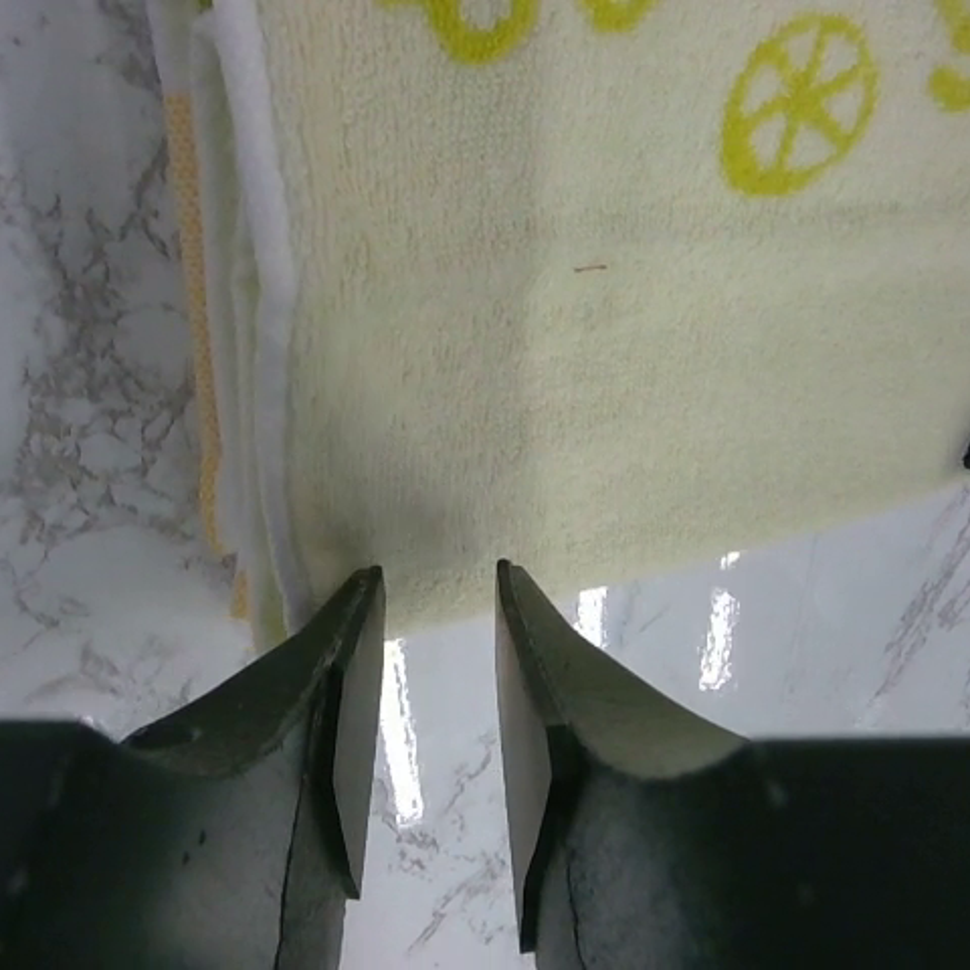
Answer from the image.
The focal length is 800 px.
Check the distance from my fingertips to the towel at (601, 292).
Approx. 6.4 centimeters.
